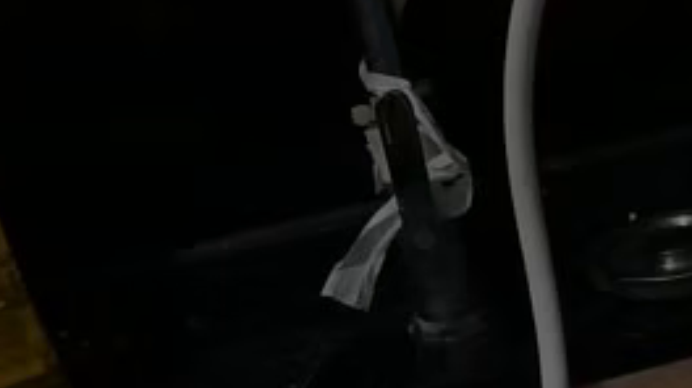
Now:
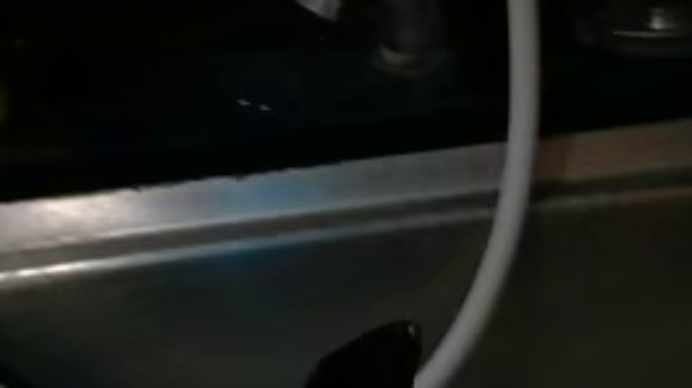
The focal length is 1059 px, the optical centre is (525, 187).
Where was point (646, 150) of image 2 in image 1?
out of view
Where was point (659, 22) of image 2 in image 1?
[670, 263]
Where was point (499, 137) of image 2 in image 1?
out of view
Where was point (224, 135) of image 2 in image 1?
out of view
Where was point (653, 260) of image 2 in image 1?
out of view
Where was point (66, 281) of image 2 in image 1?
out of view
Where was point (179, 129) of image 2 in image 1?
out of view
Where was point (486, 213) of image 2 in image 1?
out of view
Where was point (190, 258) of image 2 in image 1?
out of view
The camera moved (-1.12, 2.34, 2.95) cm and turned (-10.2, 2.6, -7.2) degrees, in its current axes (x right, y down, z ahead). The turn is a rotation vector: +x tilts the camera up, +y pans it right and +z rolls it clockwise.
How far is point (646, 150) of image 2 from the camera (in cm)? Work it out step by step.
Same point in image 1: out of view, so can't triangulate
Depth by eye ≈ 39.5 cm
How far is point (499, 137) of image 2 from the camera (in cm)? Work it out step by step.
Same point in image 1: out of view, so can't triangulate
Depth by eye ≈ 39.8 cm
